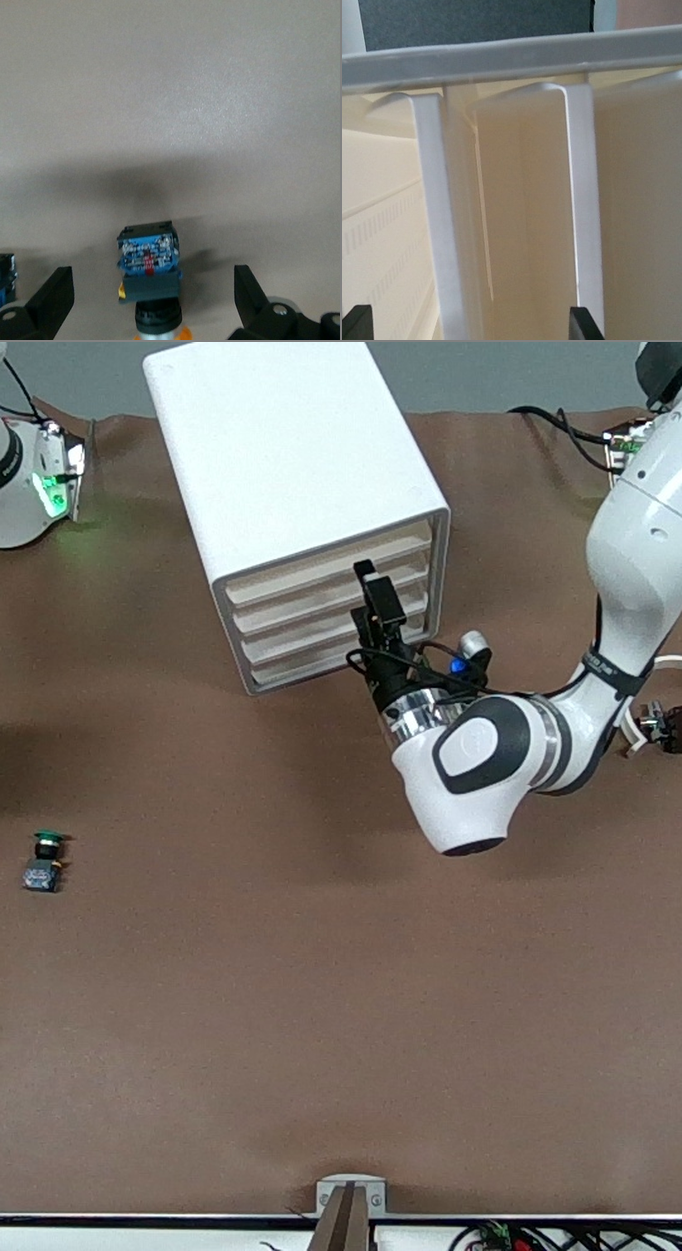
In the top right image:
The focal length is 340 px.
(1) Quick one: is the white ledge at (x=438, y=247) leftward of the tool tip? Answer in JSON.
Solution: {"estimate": true}
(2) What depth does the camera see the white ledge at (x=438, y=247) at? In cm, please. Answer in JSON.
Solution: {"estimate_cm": 15.4}
